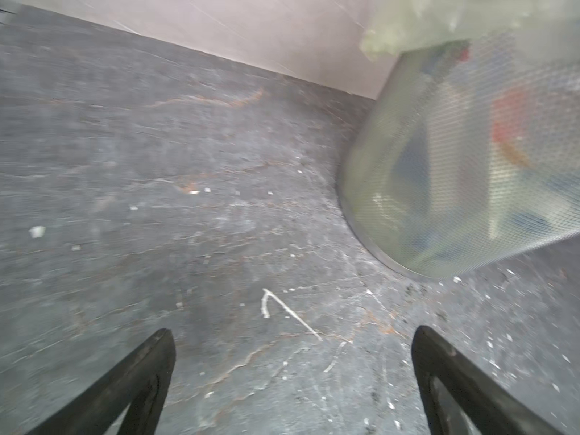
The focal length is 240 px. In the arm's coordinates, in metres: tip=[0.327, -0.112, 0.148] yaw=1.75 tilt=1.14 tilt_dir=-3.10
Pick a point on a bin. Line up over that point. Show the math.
Bin: pixel (473, 169)
Spot straight below the gripper: (246, 377)
Error right in the image ≈ 0.145 m
Error up in the image ≈ 0.117 m
Image right, in the arm's axes = (cos(yaw), sin(yaw)) = (cos(1.75), sin(1.75)) = (-0.178, 0.984)
Image up, in the arm's axes = (-sin(yaw), cos(yaw)) = (-0.984, -0.178)
Move = error right · image right + error up · image up = 0.145 · (-0.178, 0.984) + 0.117 · (-0.984, -0.178) = (-0.141, 0.122) m
Goal = tip + move = (0.327, -0.112) + (-0.141, 0.122) = (0.186, 0.010) m
Distance to move = √((-0.141)² + 0.122²) = 0.186 m
Lined up already (within 0.02 m)? 0.186 ≥ 0.02, so no
